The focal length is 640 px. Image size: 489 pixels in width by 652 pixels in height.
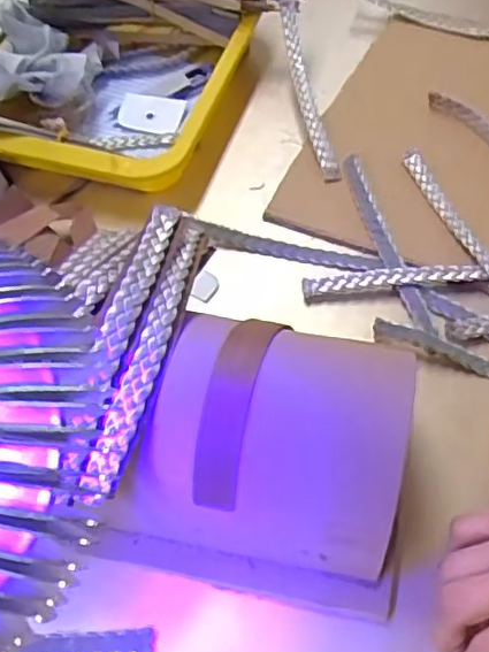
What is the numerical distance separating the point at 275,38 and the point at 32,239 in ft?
0.93

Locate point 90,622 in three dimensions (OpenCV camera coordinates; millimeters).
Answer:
(-79, 153, 335)

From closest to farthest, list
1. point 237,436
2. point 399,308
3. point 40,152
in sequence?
point 237,436 < point 399,308 < point 40,152

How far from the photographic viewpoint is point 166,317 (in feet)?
0.97

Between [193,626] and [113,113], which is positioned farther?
[113,113]

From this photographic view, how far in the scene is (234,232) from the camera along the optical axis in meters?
0.46

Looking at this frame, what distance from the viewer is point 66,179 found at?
0.52m

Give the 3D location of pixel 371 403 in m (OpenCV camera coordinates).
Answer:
(0.055, 0.033, 0.274)

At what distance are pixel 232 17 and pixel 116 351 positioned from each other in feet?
1.25

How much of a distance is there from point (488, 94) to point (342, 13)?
15.4 centimetres

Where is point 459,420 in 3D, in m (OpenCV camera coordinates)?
(0.130, 0.057, 0.380)

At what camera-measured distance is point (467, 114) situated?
0.50 m

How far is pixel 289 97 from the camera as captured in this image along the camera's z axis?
1.782 ft

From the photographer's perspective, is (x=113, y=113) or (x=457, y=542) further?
(x=113, y=113)

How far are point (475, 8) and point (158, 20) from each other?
0.36 metres

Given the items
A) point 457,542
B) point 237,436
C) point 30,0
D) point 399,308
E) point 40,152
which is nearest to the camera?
point 237,436

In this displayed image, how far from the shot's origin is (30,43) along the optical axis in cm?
54.3

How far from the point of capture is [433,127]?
52.6 cm

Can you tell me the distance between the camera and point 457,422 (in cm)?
37.9

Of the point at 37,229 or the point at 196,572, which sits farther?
the point at 37,229

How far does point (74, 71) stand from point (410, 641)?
1.506 feet

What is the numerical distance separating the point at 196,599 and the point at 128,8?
468 mm

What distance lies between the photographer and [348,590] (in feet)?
1.09
